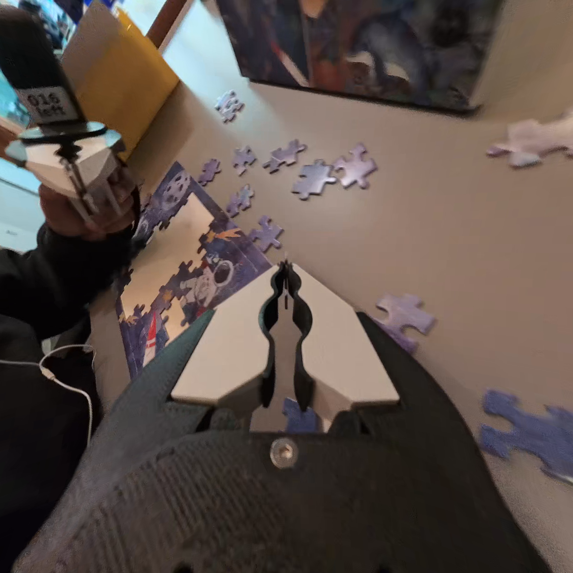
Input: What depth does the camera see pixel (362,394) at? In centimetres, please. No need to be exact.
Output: 7
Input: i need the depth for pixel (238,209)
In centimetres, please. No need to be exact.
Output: 26
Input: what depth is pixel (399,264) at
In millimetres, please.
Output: 151
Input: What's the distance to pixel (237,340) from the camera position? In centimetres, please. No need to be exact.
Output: 8
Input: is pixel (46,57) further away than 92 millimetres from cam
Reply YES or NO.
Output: YES
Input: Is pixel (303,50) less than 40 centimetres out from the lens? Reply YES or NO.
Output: YES
